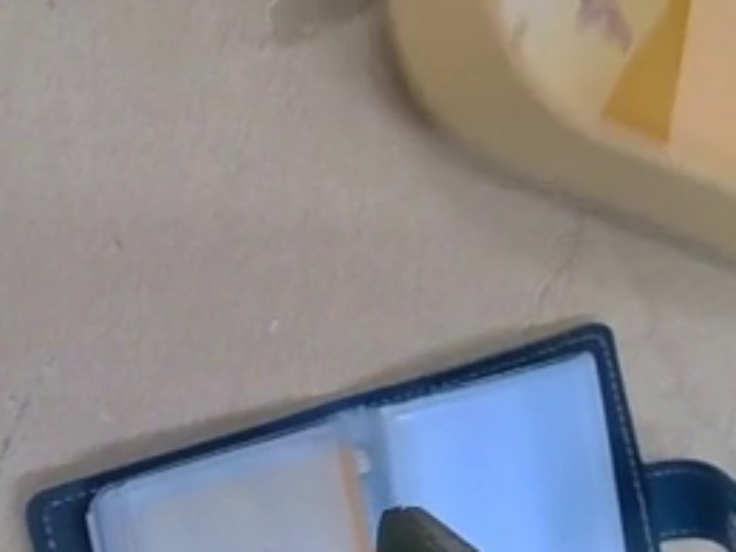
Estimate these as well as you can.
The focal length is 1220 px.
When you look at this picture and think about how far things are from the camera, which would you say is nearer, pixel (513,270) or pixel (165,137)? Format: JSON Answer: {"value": "pixel (165,137)"}
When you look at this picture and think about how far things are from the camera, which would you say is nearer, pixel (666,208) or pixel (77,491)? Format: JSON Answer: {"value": "pixel (77,491)"}
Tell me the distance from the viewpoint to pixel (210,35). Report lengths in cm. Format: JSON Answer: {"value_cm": 28.0}
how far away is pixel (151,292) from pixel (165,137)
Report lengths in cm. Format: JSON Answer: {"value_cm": 3.5}
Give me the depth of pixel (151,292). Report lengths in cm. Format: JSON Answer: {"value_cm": 26.9}
